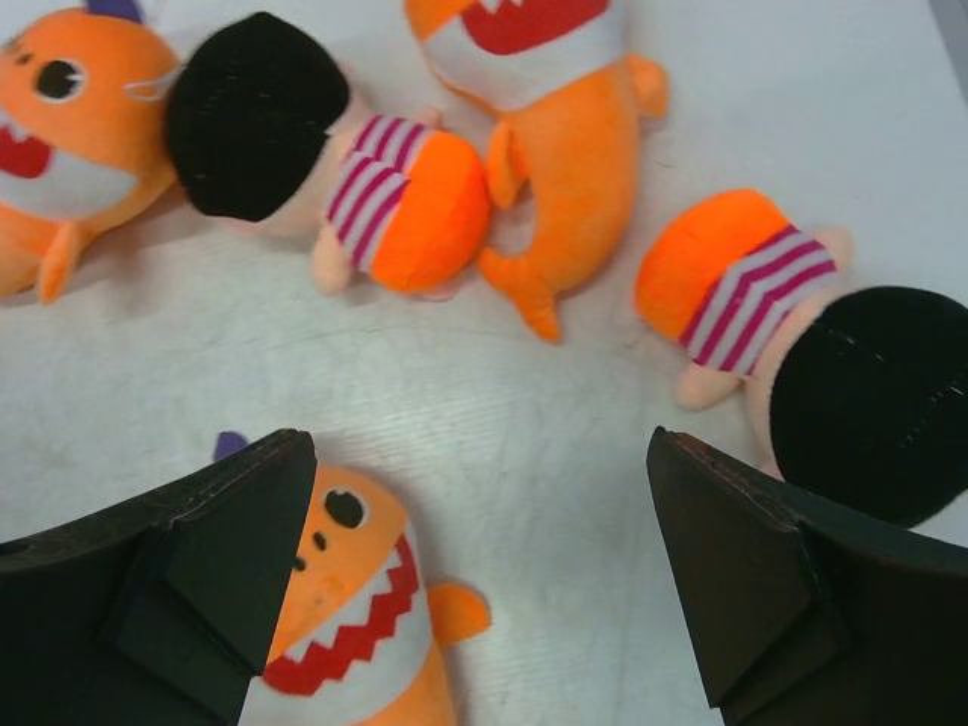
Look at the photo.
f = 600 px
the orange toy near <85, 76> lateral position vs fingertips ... Left 18.9 cm.
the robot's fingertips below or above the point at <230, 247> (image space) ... Below.
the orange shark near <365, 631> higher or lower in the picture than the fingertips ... Lower.
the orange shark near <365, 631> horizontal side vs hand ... Left.
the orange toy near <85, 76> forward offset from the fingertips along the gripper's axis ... 20.8 cm.
